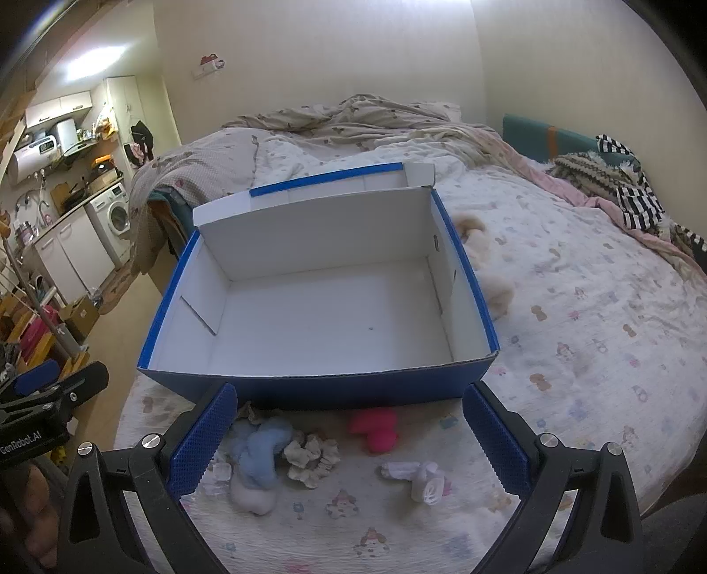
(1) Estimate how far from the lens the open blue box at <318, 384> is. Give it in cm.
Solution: 19.9 centimeters.
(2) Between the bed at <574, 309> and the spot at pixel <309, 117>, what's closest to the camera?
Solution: The bed at <574, 309>.
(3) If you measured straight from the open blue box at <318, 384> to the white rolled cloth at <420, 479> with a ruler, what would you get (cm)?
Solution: 12.6 centimeters.
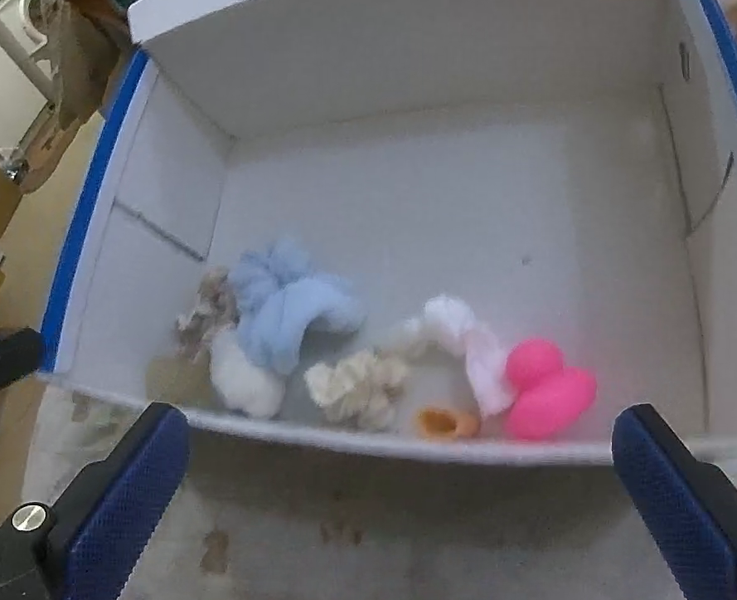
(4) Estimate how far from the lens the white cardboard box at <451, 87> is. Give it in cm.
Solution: 30.5 centimeters.
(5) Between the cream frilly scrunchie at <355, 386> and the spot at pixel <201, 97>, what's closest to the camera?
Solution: The cream frilly scrunchie at <355, 386>.
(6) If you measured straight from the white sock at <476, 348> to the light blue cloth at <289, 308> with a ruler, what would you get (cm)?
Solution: 9.5 centimeters.
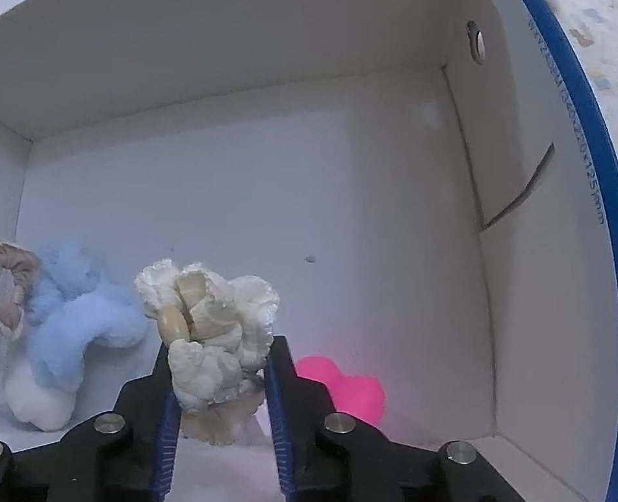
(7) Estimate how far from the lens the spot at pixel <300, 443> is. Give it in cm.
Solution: 7.6 centimeters.
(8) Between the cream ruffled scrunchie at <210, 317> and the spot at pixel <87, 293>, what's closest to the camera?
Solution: The cream ruffled scrunchie at <210, 317>.
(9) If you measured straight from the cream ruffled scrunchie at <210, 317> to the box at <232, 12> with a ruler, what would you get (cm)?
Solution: 15.9 centimeters.
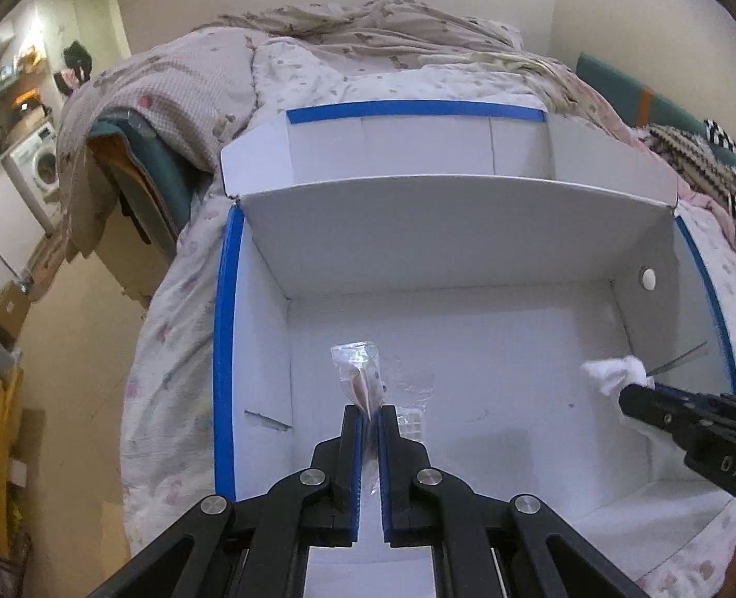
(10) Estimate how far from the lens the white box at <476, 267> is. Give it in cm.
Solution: 24.1 centimeters.
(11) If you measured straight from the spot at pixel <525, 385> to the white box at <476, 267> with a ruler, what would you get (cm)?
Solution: 10.2 centimeters.
